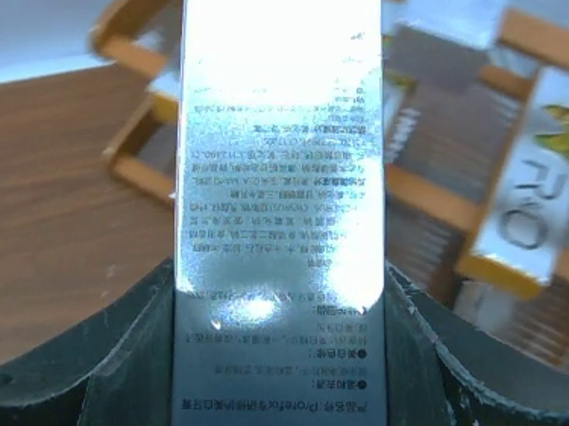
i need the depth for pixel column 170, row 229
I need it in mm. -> 583 mm
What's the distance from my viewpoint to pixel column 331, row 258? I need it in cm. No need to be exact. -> 13 cm
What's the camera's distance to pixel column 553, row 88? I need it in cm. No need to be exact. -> 41 cm
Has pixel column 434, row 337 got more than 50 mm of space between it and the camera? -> Yes
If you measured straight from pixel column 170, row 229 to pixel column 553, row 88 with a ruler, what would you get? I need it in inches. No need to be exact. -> 14 in
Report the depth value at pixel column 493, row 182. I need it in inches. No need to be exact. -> 15 in
